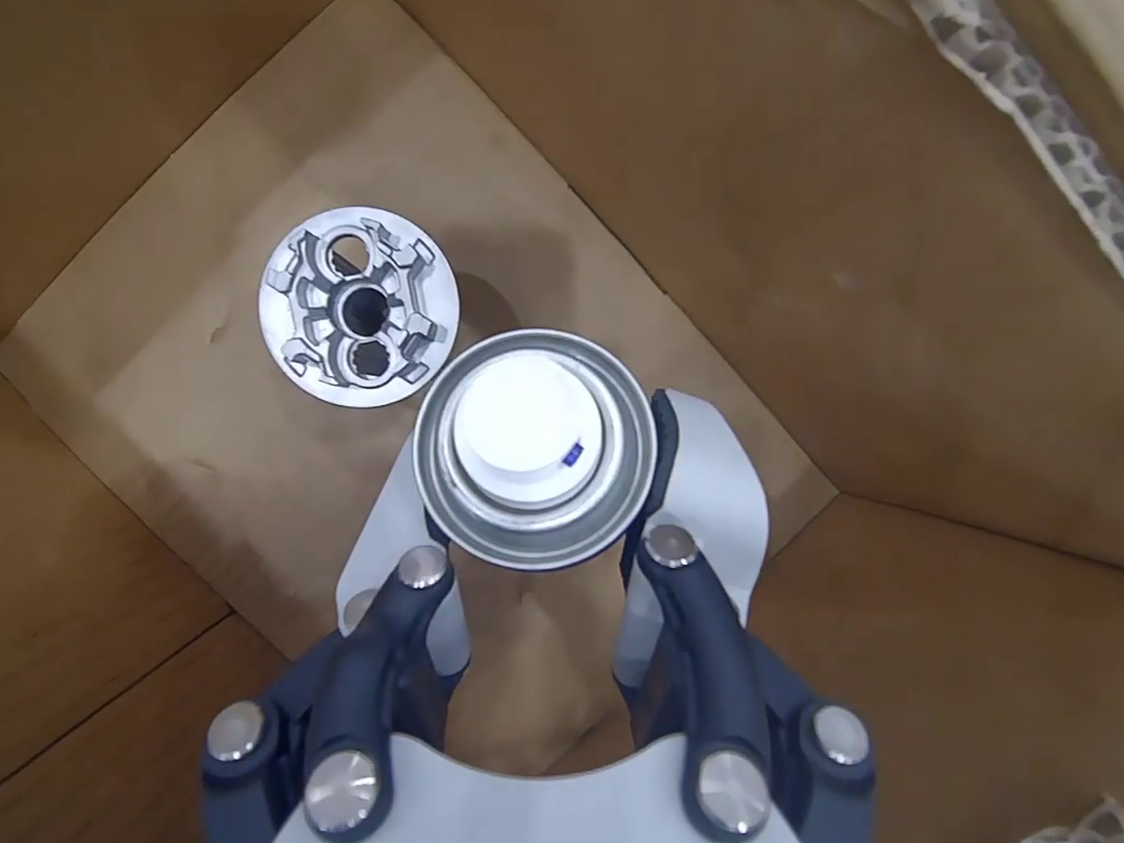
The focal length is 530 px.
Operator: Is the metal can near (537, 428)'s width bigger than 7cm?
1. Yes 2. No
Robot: 2.
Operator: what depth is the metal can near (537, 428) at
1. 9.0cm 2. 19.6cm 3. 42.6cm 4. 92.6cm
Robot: 1.
